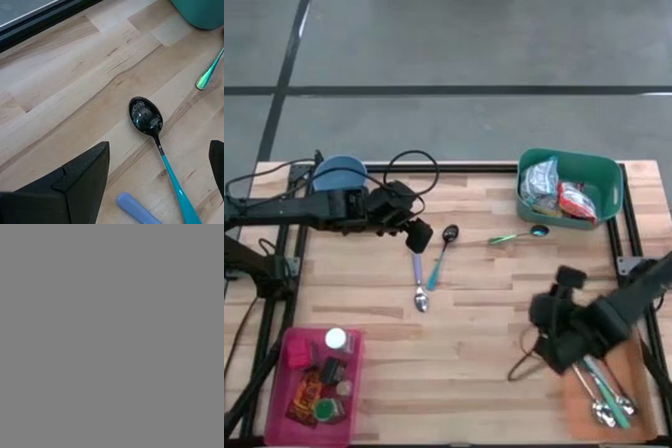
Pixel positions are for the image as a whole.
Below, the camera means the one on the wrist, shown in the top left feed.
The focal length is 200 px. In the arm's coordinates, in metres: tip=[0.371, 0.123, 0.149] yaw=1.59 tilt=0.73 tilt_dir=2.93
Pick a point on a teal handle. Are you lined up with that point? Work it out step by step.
Teal handle: at (176, 184)
Going straight down, the gripper lands at: (125, 172)
Gap right in the image ≈ 0.066 m
Gap up in the image ≈ -0.015 m
Image right, in the arm's axes = (cos(yaw), sin(yaw)) = (cos(1.59), sin(1.59)) = (-0.019, 1.000)
Image up, in the arm's axes = (-sin(yaw), cos(yaw)) = (-1.000, -0.019)
Move = gap right · image right + gap up · image up = 0.066 · (-0.019, 1.000) + (-0.015) · (-1.000, -0.019) = (0.014, 0.066) m
Target = tip + move = (0.371, 0.123) + (0.014, 0.066) = (0.385, 0.189) m
Length of the move = √(0.014² + 0.066²) = 0.067 m
Lined up (within 0.02 m)? 0.067 ≥ 0.02, so no
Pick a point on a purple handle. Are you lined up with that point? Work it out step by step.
Purple handle: at (135, 208)
Going straight down, the gripper lands at: (125, 172)
Gap right in the image ≈ 0.011 m
Gap up in the image ≈ -0.042 m
Image right, in the arm's axes = (cos(yaw), sin(yaw)) = (cos(1.59), sin(1.59)) = (-0.019, 1.000)
Image up, in the arm's axes = (-sin(yaw), cos(yaw)) = (-1.000, -0.019)
Move = gap right · image right + gap up · image up = 0.011 · (-0.019, 1.000) + (-0.042) · (-1.000, -0.019) = (0.042, 0.012) m
Target = tip + move = (0.371, 0.123) + (0.042, 0.012) = (0.413, 0.135) m
Length of the move = √(0.042² + 0.012²) = 0.044 m
Lined up (within 0.02 m)? 0.044 ≥ 0.02, so no
